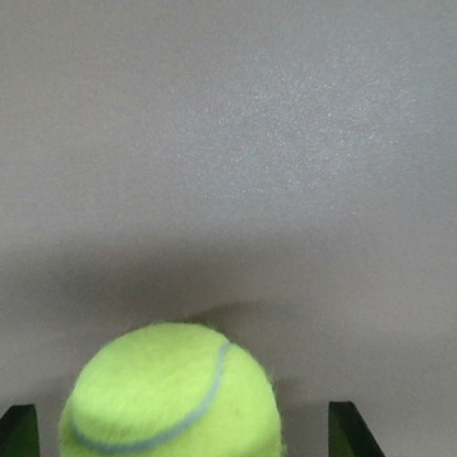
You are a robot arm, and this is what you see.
**How far does the tennis ball seen at 171,434 sit to either side of the jaws? Answer in a sentence.**
To line the gripper up with the tennis ball seen at 171,434, it needs to move 0.1 cm left.

**From where this photo was taken, how far away is the tennis ball seen at 171,434? Answer in a sentence.**
The tennis ball seen at 171,434 has a depth from the camera of 12.8 cm.

